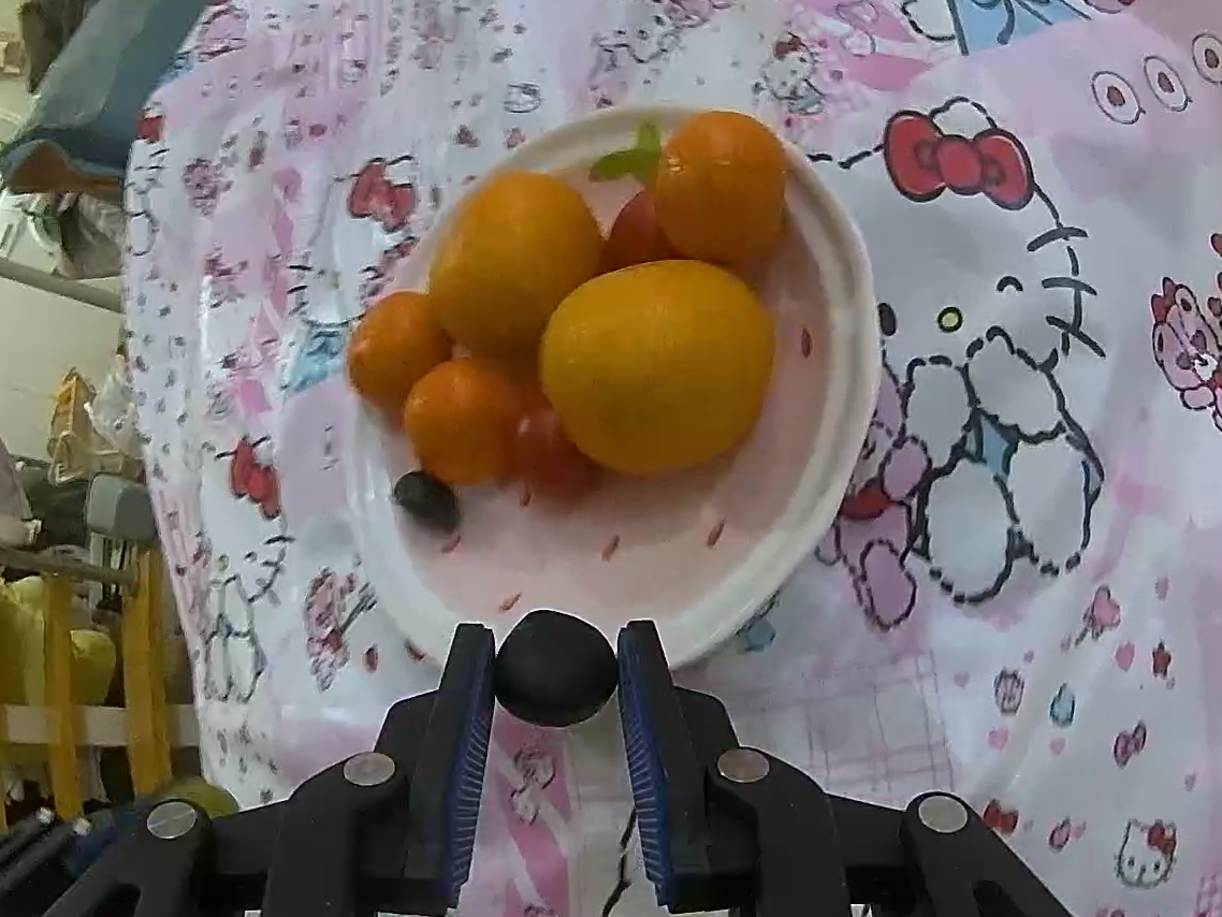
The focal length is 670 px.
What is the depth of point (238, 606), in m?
0.295
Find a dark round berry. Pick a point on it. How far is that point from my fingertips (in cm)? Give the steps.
Where the fingertips would meet: pixel (562, 659), depth: about 12.9 cm
Dark round berry: pixel (555, 668), depth: about 11.5 cm
Forward = object depth - fingertip depth = 11.5 - 12.9 = -1.4 cm
Right of the fingertips: about -0.1 cm
Down from the fingertips: about -0.2 cm
Total distance = sqrt(forward^2 + right^2 + down^2) = sqrt((-1.4)^2 + (-0.1)^2 + (-0.2)^2) = 1.4 cm
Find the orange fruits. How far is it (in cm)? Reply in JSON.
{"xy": [656, 367], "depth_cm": 14.9}
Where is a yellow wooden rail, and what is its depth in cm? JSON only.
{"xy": [60, 657], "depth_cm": 125.5}
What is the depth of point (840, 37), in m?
0.167
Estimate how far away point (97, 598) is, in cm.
173.7
